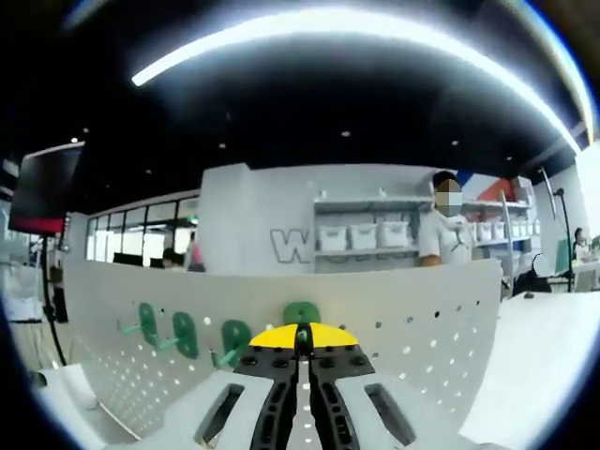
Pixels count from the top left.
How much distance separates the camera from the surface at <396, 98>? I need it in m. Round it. 1.6m.
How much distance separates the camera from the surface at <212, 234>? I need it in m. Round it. 2.5m.
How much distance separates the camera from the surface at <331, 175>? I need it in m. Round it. 2.7m.
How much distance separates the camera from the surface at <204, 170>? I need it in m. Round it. 2.8m.
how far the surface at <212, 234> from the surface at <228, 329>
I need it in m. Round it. It comes to 2.7m.
